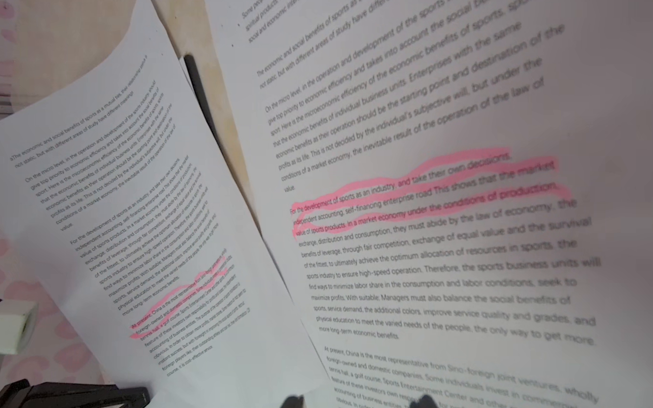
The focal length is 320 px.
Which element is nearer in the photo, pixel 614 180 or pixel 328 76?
pixel 614 180

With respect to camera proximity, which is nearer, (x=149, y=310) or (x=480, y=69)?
(x=480, y=69)

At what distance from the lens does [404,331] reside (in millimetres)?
153

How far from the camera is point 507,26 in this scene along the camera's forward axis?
0.353 feet

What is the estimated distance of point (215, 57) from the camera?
22.2cm

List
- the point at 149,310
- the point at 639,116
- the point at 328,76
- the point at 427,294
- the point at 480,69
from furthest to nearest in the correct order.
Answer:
the point at 149,310 > the point at 328,76 > the point at 427,294 > the point at 480,69 > the point at 639,116

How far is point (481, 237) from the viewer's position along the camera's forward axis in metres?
0.122

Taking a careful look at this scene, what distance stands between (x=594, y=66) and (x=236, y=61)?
182 millimetres

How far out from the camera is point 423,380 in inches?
5.89

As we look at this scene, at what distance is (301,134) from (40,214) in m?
0.257

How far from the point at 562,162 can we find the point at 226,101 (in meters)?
0.193

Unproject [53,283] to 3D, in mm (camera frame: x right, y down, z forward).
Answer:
(-235, 66, 299)

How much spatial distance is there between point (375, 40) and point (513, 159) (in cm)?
7.4

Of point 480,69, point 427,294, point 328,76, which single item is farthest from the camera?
point 328,76

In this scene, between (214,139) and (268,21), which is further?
(214,139)

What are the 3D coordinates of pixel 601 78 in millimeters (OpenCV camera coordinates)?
(83, -35, 92)

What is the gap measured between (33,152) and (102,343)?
162 mm

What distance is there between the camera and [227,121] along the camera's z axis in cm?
22.6

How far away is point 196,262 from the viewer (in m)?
0.272

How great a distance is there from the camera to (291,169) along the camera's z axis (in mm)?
191

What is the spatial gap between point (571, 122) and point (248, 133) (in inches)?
6.71

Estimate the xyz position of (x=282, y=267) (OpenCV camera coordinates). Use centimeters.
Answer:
(-2.8, 4.0, 21.2)

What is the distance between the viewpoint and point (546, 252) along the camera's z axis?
4.21 inches
